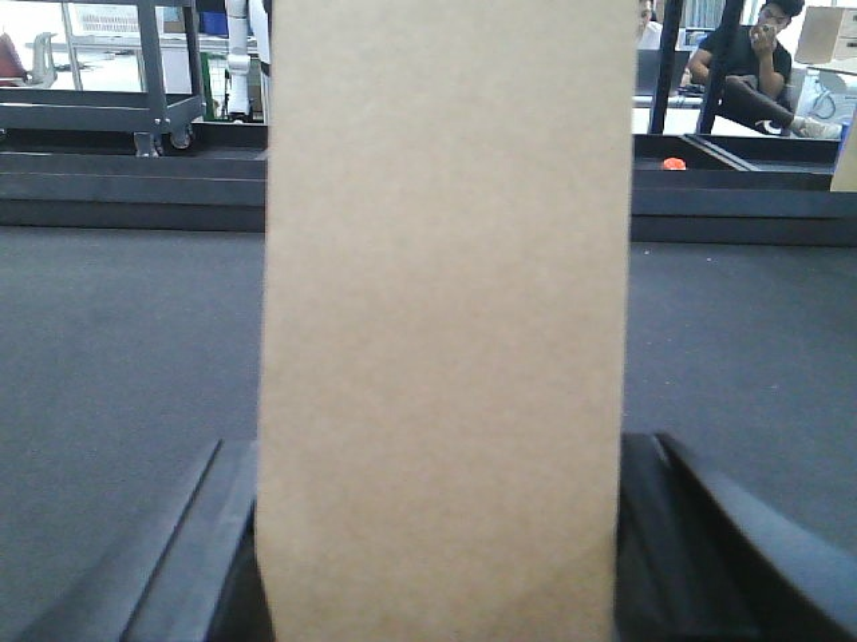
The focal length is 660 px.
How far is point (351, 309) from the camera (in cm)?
9.1
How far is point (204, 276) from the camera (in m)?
0.83
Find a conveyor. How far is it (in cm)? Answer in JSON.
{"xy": [122, 348], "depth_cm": 66.8}
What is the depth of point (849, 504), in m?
0.48
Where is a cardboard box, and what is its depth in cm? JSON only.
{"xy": [449, 268], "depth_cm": 9.0}
